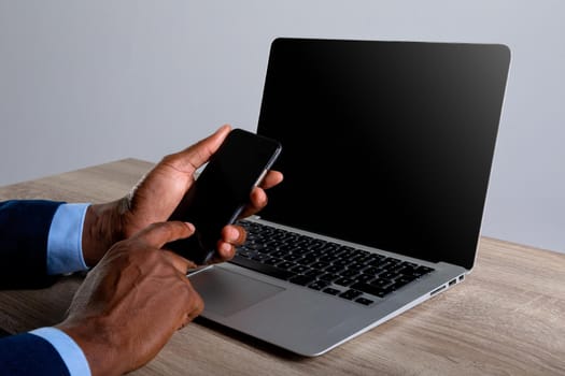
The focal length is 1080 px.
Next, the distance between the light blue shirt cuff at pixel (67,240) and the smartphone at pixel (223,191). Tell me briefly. About 6.4 inches, straight-line.
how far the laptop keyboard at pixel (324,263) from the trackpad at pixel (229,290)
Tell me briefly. Around 3.9 inches, point to point.
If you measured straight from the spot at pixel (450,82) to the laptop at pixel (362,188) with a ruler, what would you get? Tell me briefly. approx 5.6 inches
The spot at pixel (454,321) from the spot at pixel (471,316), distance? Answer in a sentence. My estimate is 0.8 inches.
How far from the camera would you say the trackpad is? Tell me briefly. Estimated at 39.0 inches.
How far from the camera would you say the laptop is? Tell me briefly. Looks like 43.9 inches.
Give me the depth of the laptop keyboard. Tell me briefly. Approximately 40.6 inches.
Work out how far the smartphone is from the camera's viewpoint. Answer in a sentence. That's 40.3 inches.
